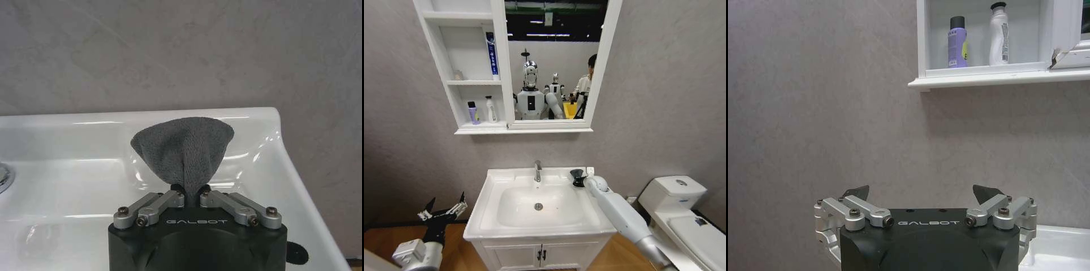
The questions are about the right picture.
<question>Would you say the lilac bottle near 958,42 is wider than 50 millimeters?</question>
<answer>no</answer>
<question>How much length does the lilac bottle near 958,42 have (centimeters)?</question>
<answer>10.0</answer>
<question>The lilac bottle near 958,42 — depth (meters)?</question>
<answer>0.446</answer>
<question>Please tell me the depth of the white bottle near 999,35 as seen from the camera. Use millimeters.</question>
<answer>432</answer>
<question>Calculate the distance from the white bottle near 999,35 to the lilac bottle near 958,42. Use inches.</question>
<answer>3.1</answer>
